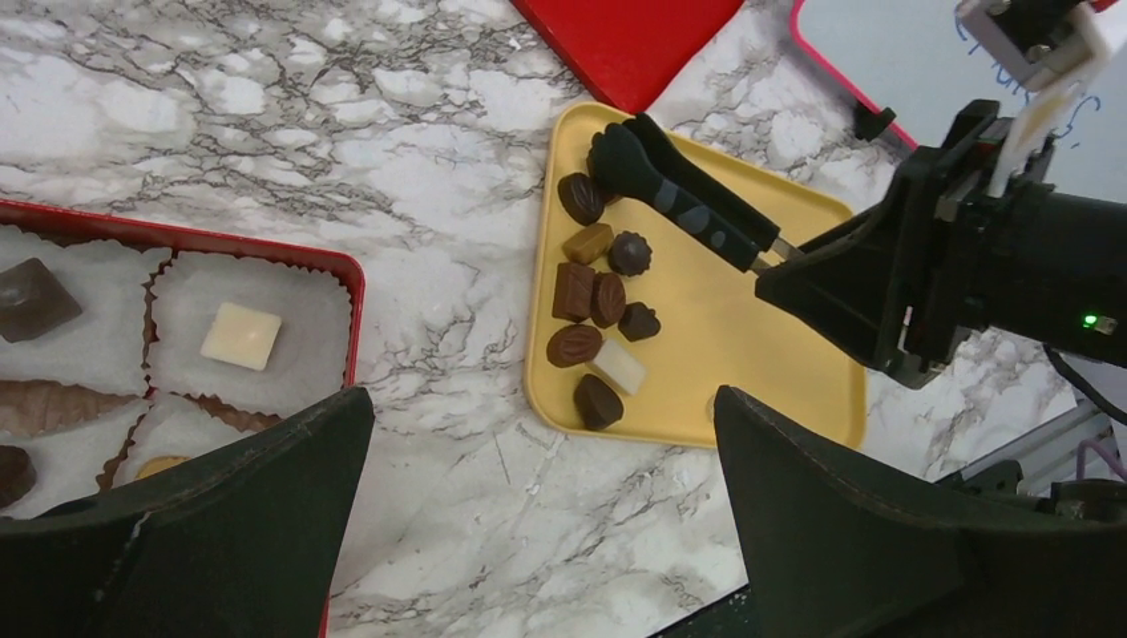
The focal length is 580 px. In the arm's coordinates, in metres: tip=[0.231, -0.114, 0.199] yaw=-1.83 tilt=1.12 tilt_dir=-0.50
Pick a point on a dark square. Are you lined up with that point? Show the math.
Dark square: pixel (40, 306)
Going straight down, the gripper lands at: (395, 419)
Gap right in the picture ≈ -0.150 m
Gap up in the picture ≈ 0.043 m
Picture right, in the arm's axes = (cos(yaw), sin(yaw)) = (cos(-1.83), sin(-1.83)) = (-0.256, -0.967)
Picture up, in the arm's axes = (-sin(yaw), cos(yaw)) = (0.967, -0.256)
Move = gap right × picture right + gap up × picture up = -0.150 × (-0.256, -0.967) + 0.043 × (0.967, -0.256) = (0.080, 0.134) m
Target = tip + move = (0.231, -0.114) + (0.080, 0.134) = (0.311, 0.020) m
Length of the move = √(0.080² + 0.134²) = 0.156 m
Lined up (within 0.02 m)? 0.156 ≥ 0.02, so no
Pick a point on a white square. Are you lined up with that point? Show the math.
White square: pixel (245, 328)
Going straight down, the gripper lands at: (395, 419)
Gap right in the picture ≈ -0.076 m
Gap up in the picture ≈ 0.040 m
Picture right, in the arm's axes = (cos(yaw), sin(yaw)) = (cos(-1.83), sin(-1.83)) = (-0.256, -0.967)
Picture up, in the arm's axes = (-sin(yaw), cos(yaw)) = (0.967, -0.256)
Move = gap right × picture right + gap up × picture up = -0.076 × (-0.256, -0.967) + 0.040 × (0.967, -0.256) = (0.058, 0.063) m
Target = tip + move = (0.231, -0.114) + (0.058, 0.063) = (0.289, -0.051) m
Length of the move = √(0.058² + 0.063²) = 0.086 m
Lined up (within 0.02 m)? 0.086 ≥ 0.02, so no
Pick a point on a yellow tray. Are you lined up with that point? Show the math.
Yellow tray: pixel (730, 342)
Going straight down, the gripper lands at: (395, 419)
Gap right in the picture ≈ 0.240 m
Gap up in the picture ≈ 0.061 m
Picture right, in the arm's axes = (cos(yaw), sin(yaw)) = (cos(-1.83), sin(-1.83)) = (-0.256, -0.967)
Picture up, in the arm's axes = (-sin(yaw), cos(yaw)) = (0.967, -0.256)
Move = gap right × picture right + gap up × picture up = 0.240 × (-0.256, -0.967) + 0.061 × (0.967, -0.256) = (-0.002, -0.248) m
Target = tip + move = (0.231, -0.114) + (-0.002, -0.248) = (0.229, -0.362) m
Length of the move = √((-0.002)² + (-0.248)²) = 0.248 m
Lined up (within 0.02 m)? 0.248 ≥ 0.02, so no
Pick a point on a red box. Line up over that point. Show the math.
Red box: pixel (48, 219)
Going straight down, the gripper lands at: (395, 419)
Gap right in the picture ≈ -0.144 m
Gap up in the picture ≈ 0.070 m
Picture right, in the arm's axes = (cos(yaw), sin(yaw)) = (cos(-1.83), sin(-1.83)) = (-0.256, -0.967)
Picture up, in the arm's axes = (-sin(yaw), cos(yaw)) = (0.967, -0.256)
Move = gap right × picture right + gap up × picture up = -0.144 × (-0.256, -0.967) + 0.070 × (0.967, -0.256) = (0.105, 0.121) m
Target = tip + move = (0.231, -0.114) + (0.105, 0.121) = (0.336, 0.007) m
Length of the move = √(0.105² + 0.121²) = 0.160 m
Already lined up (within 0.02 m)? 0.160 ≥ 0.02, so no
